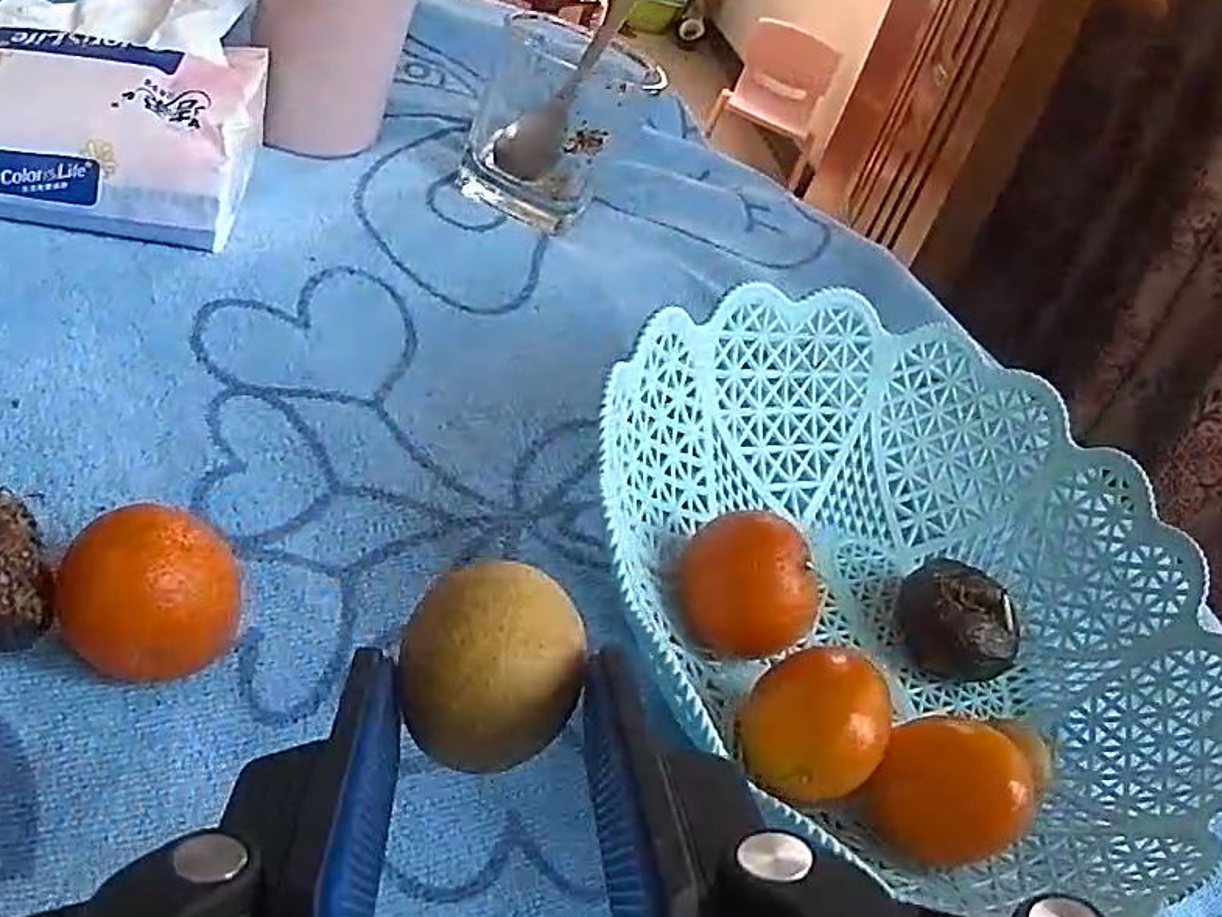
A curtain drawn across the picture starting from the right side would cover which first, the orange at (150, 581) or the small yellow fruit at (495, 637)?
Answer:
The small yellow fruit
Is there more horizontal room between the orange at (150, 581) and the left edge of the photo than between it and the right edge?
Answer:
No
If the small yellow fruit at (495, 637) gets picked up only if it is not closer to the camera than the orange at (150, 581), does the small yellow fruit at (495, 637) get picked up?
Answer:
No
